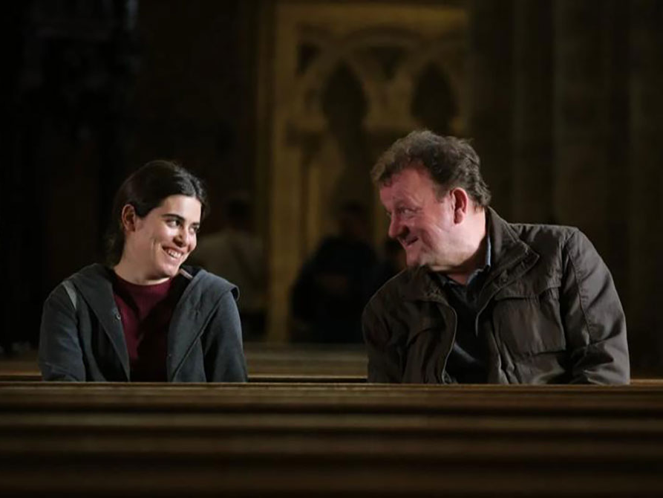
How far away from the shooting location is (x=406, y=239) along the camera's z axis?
5.83 m

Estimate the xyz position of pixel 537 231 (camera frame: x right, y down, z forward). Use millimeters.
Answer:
(538, -45, 5958)

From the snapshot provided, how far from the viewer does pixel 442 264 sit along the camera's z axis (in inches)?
229

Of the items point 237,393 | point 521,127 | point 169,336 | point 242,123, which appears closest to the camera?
point 237,393

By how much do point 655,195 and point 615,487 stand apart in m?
13.4

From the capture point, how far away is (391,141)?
1164 inches

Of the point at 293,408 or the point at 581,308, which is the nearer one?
the point at 293,408

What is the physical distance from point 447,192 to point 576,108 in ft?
39.2

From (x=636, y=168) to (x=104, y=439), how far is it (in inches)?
519

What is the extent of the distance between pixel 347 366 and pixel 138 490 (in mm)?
8236

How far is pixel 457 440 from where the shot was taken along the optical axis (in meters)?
3.16

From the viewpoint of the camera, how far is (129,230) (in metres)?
5.92

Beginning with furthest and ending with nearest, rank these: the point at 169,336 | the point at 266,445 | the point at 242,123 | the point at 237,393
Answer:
the point at 242,123
the point at 169,336
the point at 237,393
the point at 266,445

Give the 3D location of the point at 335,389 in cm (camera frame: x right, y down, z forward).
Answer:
(1, 25, 406)

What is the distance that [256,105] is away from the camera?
30.2 meters

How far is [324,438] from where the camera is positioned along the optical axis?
10.4 ft

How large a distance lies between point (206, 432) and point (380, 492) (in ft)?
1.63

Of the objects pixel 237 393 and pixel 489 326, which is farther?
pixel 489 326

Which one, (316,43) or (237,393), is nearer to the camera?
(237,393)

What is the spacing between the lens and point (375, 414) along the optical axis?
345 cm

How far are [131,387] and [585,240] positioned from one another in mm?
2129

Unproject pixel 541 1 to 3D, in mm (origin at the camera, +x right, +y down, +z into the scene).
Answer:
(1913, -2254, 20811)

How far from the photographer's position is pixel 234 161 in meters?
29.9
